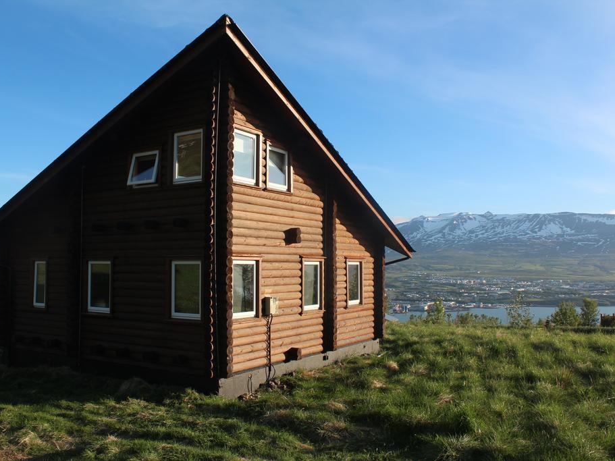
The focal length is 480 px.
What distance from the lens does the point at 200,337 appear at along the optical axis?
445 inches

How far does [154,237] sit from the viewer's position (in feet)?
40.4

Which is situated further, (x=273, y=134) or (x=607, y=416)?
(x=273, y=134)

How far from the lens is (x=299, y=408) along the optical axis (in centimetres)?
990

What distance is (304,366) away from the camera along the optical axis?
13781 mm

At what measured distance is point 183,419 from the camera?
9.28 m

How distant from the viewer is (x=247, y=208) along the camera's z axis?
1198cm

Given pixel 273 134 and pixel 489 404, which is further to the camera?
pixel 273 134

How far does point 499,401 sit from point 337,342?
608 centimetres

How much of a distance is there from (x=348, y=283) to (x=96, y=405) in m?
8.60

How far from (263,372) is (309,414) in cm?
308

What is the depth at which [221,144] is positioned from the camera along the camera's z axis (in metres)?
11.2

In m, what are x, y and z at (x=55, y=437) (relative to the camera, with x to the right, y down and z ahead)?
(-4.47, 3.68, 8.50)

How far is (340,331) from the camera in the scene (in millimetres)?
15575

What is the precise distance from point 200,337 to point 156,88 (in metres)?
6.01

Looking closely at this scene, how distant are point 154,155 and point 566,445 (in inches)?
430

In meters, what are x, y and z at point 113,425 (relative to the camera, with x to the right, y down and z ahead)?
(-3.63, 3.65, 8.98)

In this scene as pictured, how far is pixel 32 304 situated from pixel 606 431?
1591 cm

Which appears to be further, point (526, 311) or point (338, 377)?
point (526, 311)

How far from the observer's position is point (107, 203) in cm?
1341

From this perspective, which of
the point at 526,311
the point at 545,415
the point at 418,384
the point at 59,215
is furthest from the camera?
the point at 526,311

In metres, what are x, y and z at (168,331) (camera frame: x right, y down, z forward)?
(-3.44, 2.48, 11.86)

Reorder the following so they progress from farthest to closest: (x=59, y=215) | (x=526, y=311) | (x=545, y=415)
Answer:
(x=526, y=311) → (x=59, y=215) → (x=545, y=415)
